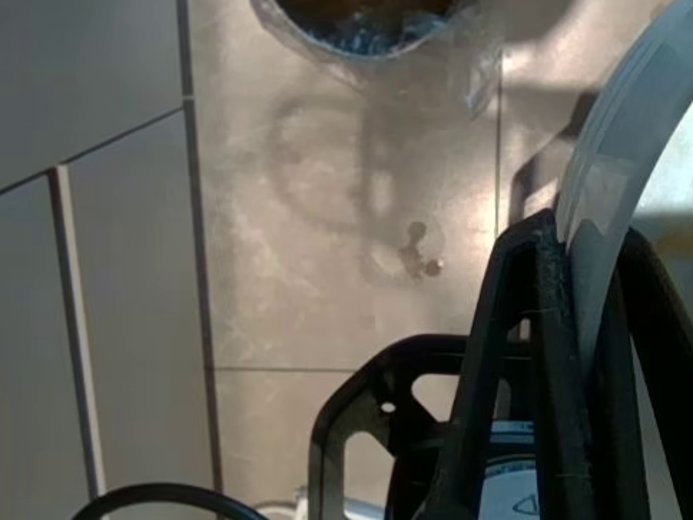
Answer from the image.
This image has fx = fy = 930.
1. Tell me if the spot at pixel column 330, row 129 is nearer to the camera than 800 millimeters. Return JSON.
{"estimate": false}
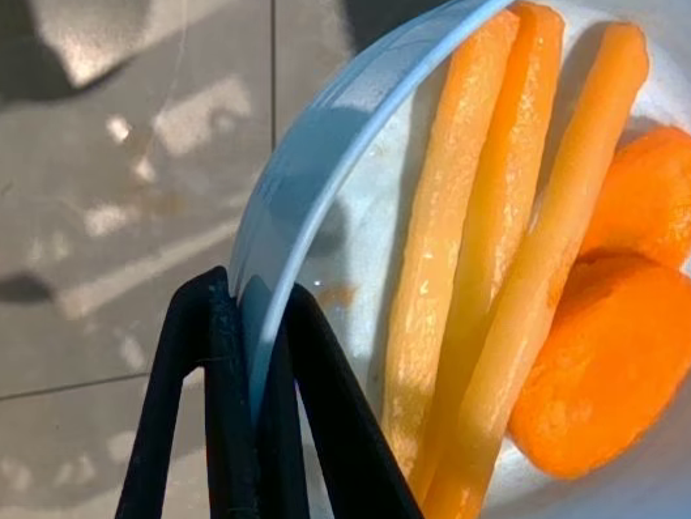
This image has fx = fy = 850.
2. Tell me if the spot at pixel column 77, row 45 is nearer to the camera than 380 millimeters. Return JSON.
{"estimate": false}
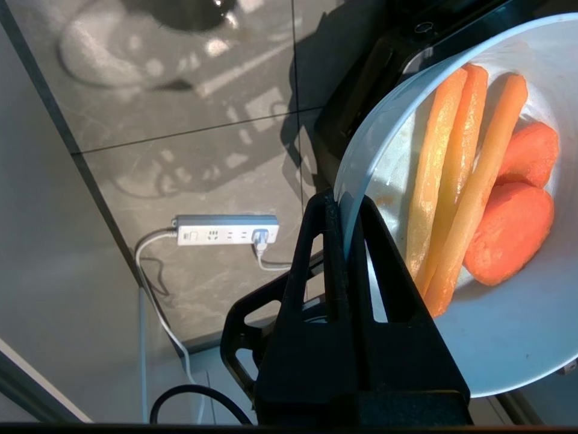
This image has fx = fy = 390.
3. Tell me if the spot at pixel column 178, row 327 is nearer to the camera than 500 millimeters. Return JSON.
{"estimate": false}
